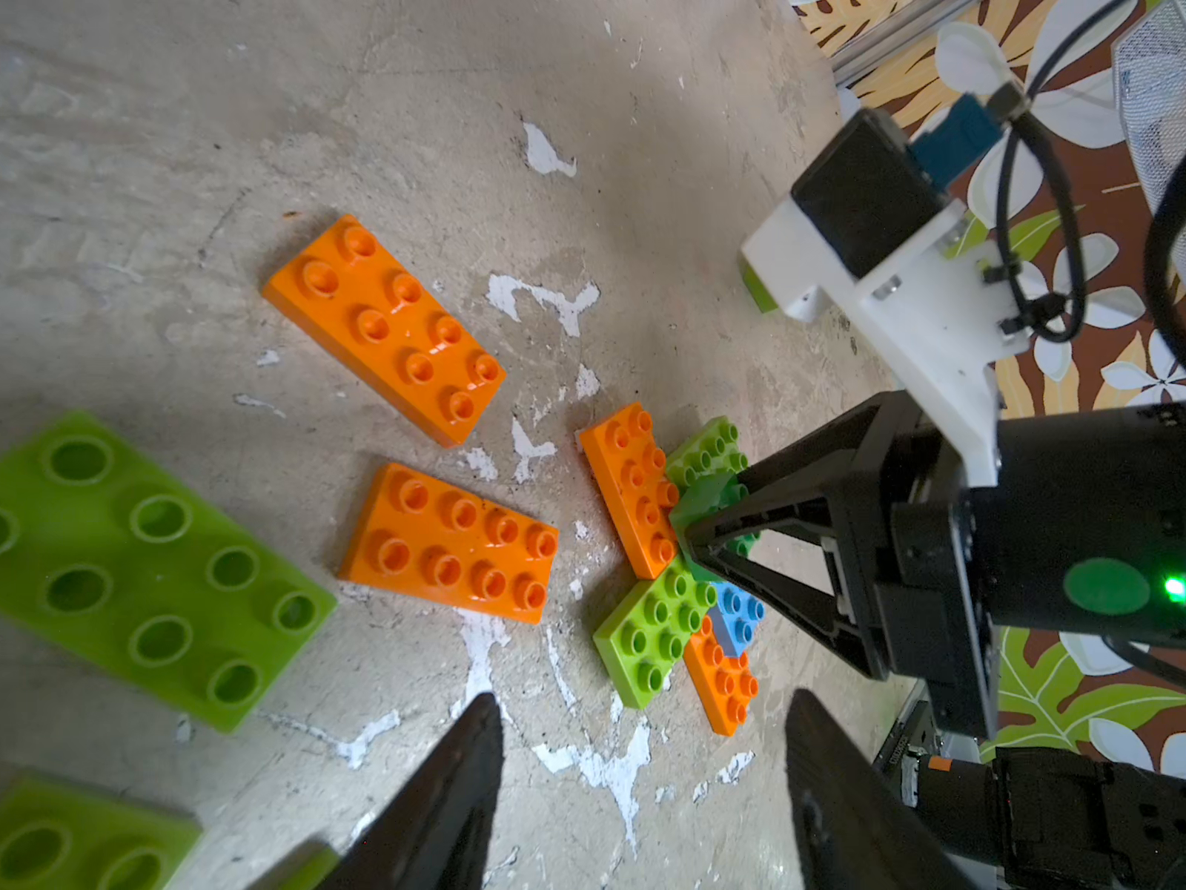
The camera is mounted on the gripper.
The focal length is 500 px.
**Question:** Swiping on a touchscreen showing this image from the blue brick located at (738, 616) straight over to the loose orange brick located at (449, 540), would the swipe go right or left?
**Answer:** left

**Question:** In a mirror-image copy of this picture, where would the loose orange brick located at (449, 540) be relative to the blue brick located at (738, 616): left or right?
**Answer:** right

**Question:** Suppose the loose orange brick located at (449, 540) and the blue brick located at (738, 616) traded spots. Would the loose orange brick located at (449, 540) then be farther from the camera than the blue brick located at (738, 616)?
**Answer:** yes

